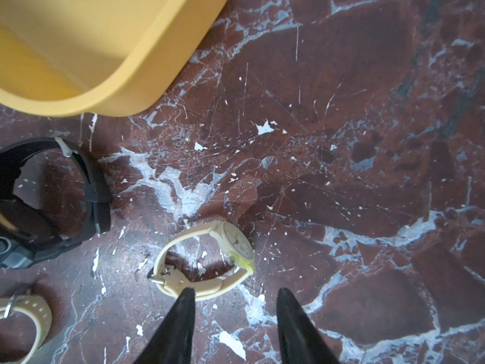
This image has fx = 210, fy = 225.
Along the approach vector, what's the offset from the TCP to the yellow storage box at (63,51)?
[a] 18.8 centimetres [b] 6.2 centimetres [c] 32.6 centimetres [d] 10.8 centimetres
[d] 10.8 centimetres
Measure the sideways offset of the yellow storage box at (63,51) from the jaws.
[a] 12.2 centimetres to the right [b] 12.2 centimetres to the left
[b] 12.2 centimetres to the left
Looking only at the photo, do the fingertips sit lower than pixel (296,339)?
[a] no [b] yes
[a] no
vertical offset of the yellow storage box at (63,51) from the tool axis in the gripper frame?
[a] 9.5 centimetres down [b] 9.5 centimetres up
[b] 9.5 centimetres up
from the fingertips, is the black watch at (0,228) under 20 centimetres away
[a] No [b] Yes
[b] Yes
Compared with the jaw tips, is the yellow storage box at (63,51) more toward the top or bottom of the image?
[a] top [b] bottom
[a] top
